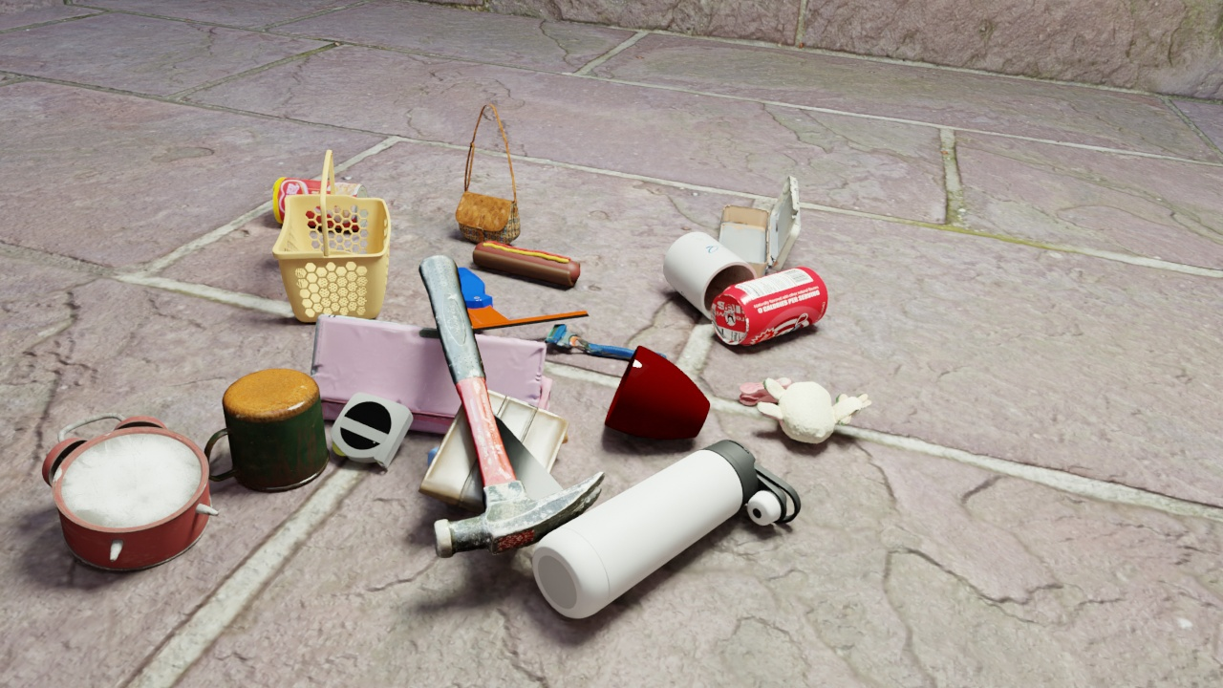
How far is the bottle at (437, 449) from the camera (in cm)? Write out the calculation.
Edges: (426, 456), (566, 433)
Physical size across the line of sight ≈ 13.0 cm
Size in pixels = √((566 − 426)² + (456 − 433)²) = 142 px
Focal length ≈ 880 px
Distance from the camera = focal length × physical size ÷ size in pixels = 880 × 13.0 ÷ 142 = 80.6 cm
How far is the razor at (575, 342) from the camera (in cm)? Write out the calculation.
Edges: (548, 332), (629, 361)
Physical size across the line of sight ≈ 9.8 cm
Size in pixels = √((629 − 548)² + (361 − 332)²) = 86 px
Distance from the camera = focal length × physical size ÷ size in pixels = 880 × 9.8 ÷ 86 = 100.3 cm
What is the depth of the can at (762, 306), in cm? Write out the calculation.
Edges: (712, 323), (827, 291)
Physical size across the line of sight ≈ 14.5 cm
Size in pixels = √((827 − 712)² + (323 − 291)²) = 119 px
Distance from the camera = focal length × physical size ÷ size in pixels = 880 × 14.5 ÷ 119 = 107.2 cm
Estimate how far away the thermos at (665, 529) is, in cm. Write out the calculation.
Edges: (538, 588), (776, 475)
Physical size across the line of sight ≈ 21.7 cm
Size in pixels = √((776 − 538)² + (588 − 475)²) = 263 px
Distance from the camera = focal length × physical size ÷ size in pixels = 880 × 21.7 ÷ 263 = 72.6 cm
